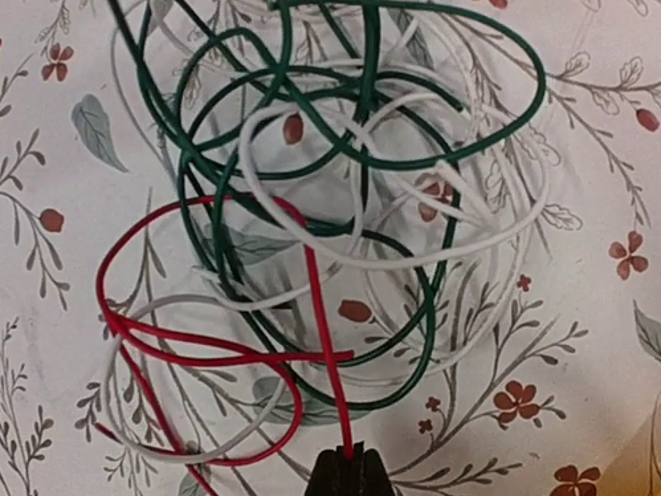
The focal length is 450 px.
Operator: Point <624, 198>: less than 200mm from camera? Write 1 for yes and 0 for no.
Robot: 1
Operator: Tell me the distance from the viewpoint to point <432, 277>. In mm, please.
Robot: The z-distance from the camera to point <432, 277> is 110mm.
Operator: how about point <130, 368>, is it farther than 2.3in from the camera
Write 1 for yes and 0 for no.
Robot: 1
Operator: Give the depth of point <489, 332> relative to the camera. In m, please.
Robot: Point <489, 332> is at a depth of 0.109m.
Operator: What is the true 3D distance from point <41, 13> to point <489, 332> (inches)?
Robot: distance from point <41, 13> to point <489, 332> is roughly 7.2in
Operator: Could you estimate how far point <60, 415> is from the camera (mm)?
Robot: Along the camera's viewing axis, point <60, 415> is 129mm out.
